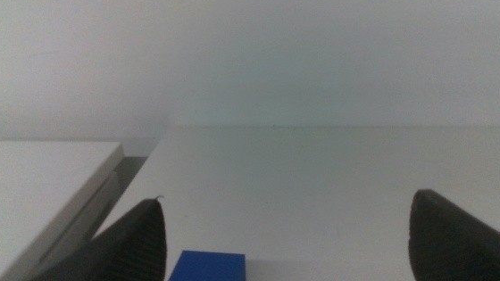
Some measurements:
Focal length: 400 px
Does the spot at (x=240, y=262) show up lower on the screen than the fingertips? yes
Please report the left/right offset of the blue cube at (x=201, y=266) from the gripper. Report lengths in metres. 0.06 left
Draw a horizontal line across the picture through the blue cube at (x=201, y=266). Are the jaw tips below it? no
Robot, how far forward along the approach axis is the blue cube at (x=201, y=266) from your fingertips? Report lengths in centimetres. 14
